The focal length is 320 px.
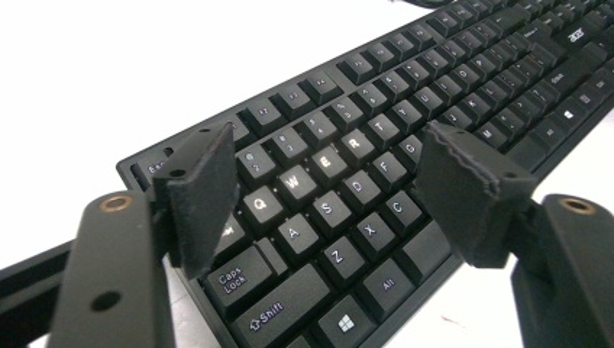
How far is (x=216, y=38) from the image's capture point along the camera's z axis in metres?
0.21

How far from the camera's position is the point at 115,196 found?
0.08 m

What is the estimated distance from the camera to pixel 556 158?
180 millimetres

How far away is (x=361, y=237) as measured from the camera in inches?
5.37

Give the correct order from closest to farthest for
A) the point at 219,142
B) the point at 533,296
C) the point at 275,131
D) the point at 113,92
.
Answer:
the point at 533,296 → the point at 219,142 → the point at 275,131 → the point at 113,92

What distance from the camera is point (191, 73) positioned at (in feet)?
0.62

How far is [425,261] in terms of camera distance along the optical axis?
135 mm

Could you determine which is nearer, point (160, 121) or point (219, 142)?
point (219, 142)

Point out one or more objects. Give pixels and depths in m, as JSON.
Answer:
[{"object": "letter keys", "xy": [329, 163], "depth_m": 0.149}]

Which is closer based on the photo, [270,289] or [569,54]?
[270,289]

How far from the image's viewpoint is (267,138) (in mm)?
152

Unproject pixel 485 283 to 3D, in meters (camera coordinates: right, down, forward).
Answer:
(0.088, 0.054, 0.153)

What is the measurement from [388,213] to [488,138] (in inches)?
3.08

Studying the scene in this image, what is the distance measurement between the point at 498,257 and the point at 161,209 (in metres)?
0.09

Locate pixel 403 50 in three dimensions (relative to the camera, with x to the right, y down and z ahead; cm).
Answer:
(6.0, -7.7, 19.4)

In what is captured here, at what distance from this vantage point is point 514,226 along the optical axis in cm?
7.5

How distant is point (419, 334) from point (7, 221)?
0.612ft

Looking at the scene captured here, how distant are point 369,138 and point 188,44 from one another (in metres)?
0.13
